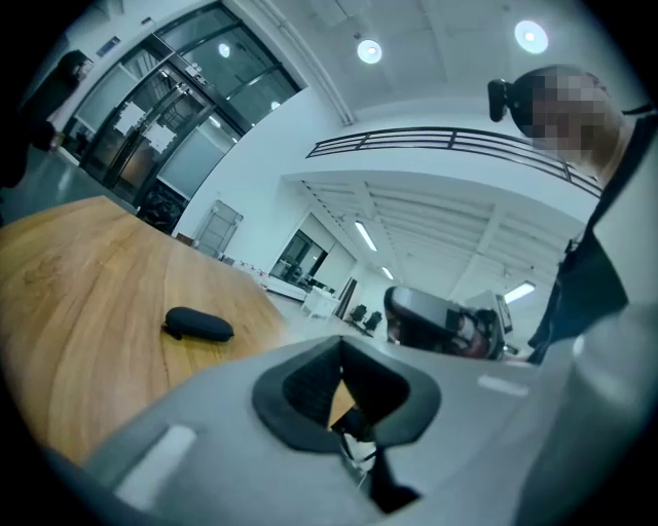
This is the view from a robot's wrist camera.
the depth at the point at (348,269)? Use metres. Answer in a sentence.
It's about 6.12 m away.
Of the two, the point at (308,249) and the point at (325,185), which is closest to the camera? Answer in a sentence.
The point at (325,185) is in front.
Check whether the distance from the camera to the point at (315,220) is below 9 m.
Yes
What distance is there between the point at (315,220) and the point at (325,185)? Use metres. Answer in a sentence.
That's roughly 1.56 m.
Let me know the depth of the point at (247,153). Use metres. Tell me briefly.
2.35 m.
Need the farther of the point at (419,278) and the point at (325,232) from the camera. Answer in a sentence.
The point at (325,232) is the more distant one.
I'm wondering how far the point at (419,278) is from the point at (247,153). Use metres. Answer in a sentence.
The distance is about 5.15 m.
